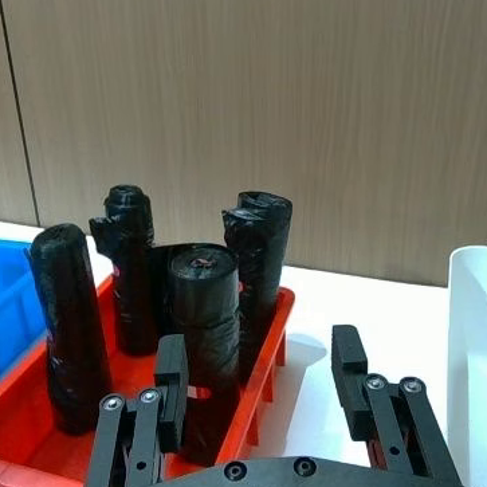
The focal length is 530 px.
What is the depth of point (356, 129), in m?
0.574
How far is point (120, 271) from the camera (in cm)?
46.5
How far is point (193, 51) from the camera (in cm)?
60.1
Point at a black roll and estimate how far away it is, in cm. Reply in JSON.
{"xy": [78, 368], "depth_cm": 38.8}
